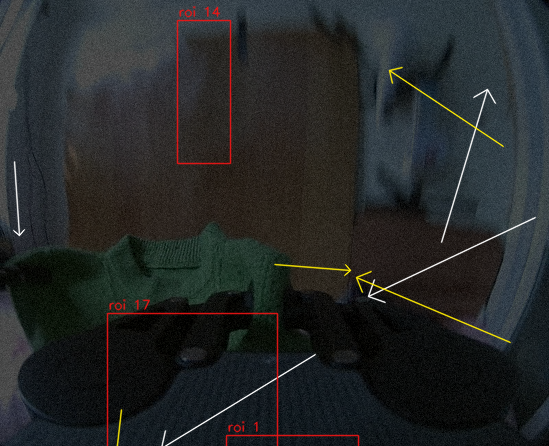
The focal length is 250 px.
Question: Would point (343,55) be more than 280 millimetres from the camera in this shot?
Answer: yep

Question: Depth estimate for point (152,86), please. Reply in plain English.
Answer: I'd say 520 millimetres.

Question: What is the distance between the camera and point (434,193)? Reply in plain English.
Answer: Point (434,193) sits about 421 millimetres away.

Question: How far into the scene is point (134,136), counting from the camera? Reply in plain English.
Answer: Its depth is about 559 millimetres.

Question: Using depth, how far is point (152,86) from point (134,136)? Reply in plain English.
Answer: approx 131 millimetres

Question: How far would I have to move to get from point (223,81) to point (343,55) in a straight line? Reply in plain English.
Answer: roughly 249 millimetres

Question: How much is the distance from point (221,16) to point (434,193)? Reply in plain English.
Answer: That's roughly 589 millimetres.

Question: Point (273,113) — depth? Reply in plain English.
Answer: Roughly 471 millimetres.

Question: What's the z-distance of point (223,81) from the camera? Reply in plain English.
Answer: 480 millimetres.

